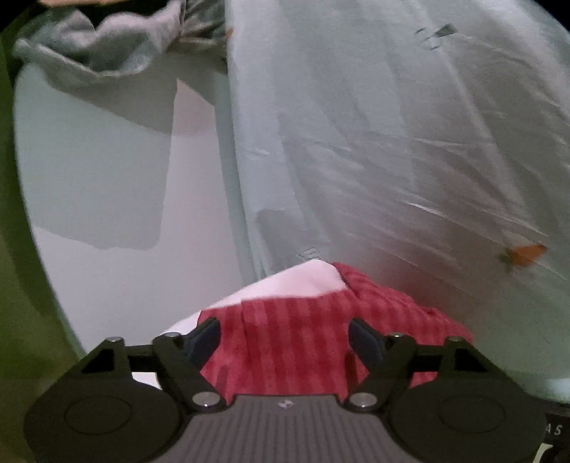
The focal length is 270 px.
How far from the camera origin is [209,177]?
0.458m

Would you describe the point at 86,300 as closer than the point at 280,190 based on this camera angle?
Yes

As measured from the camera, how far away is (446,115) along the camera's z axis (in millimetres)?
228

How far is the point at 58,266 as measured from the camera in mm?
263

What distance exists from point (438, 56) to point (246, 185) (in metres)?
0.340

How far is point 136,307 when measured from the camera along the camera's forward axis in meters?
0.372

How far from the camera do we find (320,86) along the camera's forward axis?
11.78 inches

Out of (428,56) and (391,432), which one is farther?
(428,56)

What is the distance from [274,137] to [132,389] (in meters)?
0.379

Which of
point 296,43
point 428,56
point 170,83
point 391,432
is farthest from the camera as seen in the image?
point 170,83

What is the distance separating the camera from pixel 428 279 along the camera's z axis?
33.7 centimetres

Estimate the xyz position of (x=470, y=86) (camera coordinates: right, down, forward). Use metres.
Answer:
(0.207, -0.184, 0.194)

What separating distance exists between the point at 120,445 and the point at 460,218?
13.88 inches

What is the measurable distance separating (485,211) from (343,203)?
0.638 feet

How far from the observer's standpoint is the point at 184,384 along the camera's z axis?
6.4 centimetres

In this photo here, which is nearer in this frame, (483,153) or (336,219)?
(483,153)

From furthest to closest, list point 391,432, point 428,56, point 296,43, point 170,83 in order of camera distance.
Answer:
point 170,83, point 296,43, point 428,56, point 391,432

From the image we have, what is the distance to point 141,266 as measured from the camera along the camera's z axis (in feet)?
1.227

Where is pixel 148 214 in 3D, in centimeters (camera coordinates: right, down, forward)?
(-20.6, -6.0, 37.2)

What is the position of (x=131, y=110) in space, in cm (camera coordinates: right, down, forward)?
(-22.7, -21.5, 31.3)

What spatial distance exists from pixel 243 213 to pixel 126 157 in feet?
0.870

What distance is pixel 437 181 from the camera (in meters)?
0.271

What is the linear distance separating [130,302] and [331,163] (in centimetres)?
36.2
